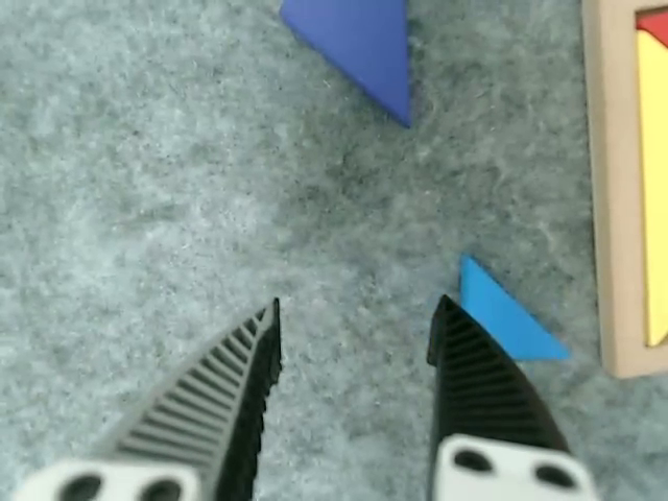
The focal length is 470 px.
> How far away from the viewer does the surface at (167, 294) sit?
about 15.5 cm
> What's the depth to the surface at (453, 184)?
about 14.7 cm
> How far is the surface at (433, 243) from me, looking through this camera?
about 15.1 cm
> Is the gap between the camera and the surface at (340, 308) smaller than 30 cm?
yes
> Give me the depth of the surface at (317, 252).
about 15.2 cm
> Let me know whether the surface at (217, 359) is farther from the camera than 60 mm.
yes
